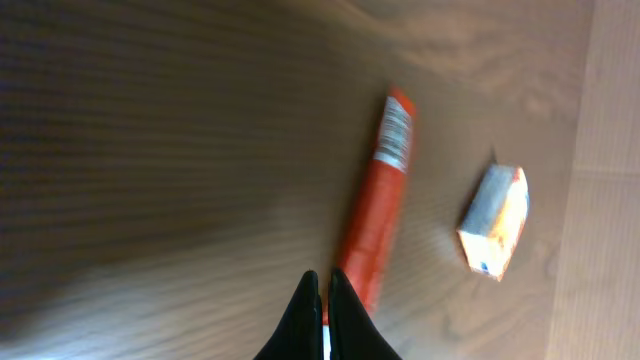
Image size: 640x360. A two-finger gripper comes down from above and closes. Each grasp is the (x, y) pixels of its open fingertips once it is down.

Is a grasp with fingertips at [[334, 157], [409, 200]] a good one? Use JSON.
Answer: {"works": true}

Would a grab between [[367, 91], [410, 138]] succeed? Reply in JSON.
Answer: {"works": true}

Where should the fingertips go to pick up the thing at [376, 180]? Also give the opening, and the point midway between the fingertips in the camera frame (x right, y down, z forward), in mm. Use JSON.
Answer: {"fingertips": [[336, 174], [408, 179]], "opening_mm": 60, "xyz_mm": [31, 0, 170]}

